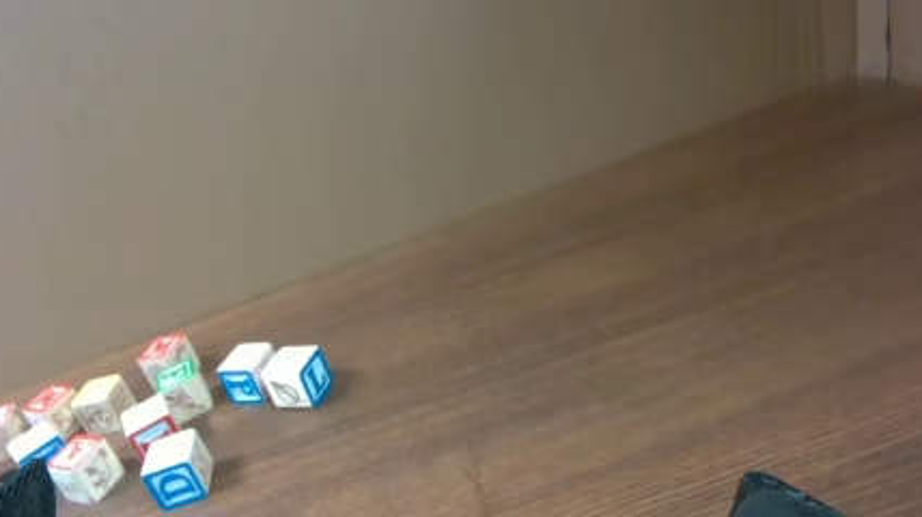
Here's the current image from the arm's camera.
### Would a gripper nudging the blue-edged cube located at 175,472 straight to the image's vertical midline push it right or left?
Right.

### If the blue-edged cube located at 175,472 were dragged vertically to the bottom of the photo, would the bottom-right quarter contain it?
No.

